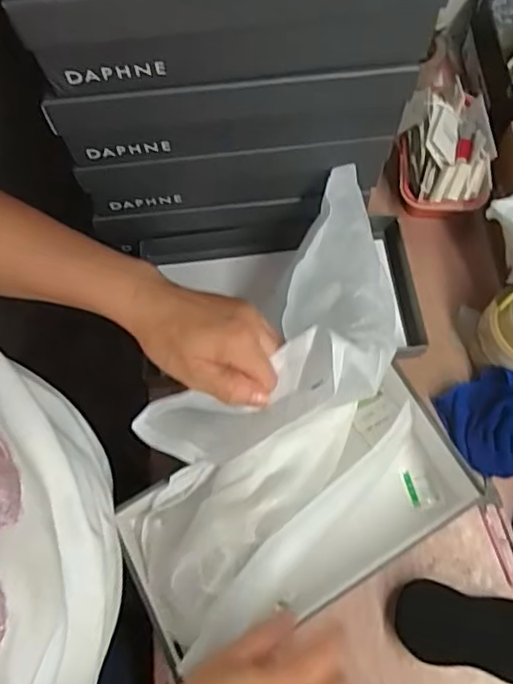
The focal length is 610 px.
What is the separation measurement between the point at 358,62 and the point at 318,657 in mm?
419

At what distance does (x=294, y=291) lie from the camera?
566 millimetres

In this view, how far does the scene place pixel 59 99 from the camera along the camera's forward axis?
0.450 meters

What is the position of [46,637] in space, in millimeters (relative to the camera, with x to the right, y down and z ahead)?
(-125, 172, 401)

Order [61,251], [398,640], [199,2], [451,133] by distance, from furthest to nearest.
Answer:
[451,133], [398,640], [61,251], [199,2]

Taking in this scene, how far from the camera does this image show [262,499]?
0.560 m

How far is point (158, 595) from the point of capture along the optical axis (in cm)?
56.7

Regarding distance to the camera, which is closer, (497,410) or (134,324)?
(134,324)

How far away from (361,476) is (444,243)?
305 millimetres

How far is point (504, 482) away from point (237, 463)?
10.88 inches

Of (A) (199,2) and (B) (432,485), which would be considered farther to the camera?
(B) (432,485)

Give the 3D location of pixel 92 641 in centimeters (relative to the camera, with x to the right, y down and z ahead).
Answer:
(-10.8, 19.5, 44.7)

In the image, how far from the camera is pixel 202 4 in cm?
38.0

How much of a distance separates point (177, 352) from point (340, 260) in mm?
222

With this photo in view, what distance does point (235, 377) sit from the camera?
0.425m

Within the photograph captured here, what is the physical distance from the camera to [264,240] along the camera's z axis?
0.709 meters

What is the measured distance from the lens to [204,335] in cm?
42.0

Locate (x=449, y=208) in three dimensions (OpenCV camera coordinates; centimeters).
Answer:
(22.0, -15.2, 67.1)

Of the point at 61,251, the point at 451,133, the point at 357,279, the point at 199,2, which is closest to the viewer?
the point at 199,2

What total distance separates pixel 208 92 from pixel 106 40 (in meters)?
0.090

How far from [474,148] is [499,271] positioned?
0.151 m

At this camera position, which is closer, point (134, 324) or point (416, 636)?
point (134, 324)

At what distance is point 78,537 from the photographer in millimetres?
441
